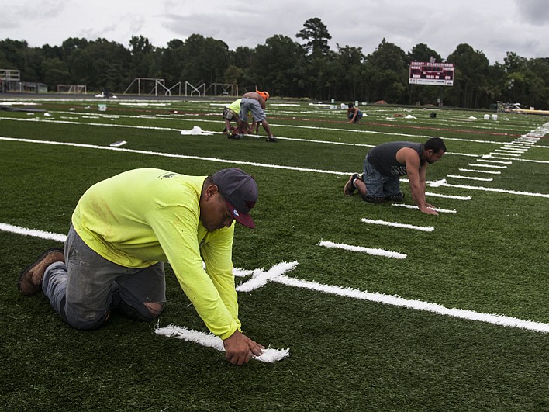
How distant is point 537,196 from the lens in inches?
298

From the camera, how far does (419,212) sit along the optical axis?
6227 millimetres

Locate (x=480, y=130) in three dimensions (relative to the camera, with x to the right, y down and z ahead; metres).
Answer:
(7.47, -2.73, 21.23)

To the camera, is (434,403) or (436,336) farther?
(436,336)

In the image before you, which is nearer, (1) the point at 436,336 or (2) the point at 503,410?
(2) the point at 503,410

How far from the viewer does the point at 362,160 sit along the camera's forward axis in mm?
10659

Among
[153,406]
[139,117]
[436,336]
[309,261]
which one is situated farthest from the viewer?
[139,117]

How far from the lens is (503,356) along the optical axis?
9.74 feet

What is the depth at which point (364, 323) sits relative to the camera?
3.27 m

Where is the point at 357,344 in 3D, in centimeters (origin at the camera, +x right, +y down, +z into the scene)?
(43, 72, 302)

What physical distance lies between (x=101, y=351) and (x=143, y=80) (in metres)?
78.0

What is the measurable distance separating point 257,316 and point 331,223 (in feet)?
7.71

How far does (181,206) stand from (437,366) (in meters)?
1.46

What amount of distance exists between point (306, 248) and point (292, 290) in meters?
0.96

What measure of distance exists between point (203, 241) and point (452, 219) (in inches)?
152

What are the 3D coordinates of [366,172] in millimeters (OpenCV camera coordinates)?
(1062, -386, 6739)

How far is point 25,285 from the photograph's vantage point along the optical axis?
344 cm

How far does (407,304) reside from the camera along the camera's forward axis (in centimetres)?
358

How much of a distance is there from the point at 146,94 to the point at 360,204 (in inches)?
2638

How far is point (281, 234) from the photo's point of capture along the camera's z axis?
5.06m

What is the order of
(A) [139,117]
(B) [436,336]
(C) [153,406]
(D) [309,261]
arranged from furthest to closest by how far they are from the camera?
(A) [139,117] → (D) [309,261] → (B) [436,336] → (C) [153,406]

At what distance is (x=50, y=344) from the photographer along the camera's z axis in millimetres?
2884

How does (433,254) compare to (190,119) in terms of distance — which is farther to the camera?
(190,119)
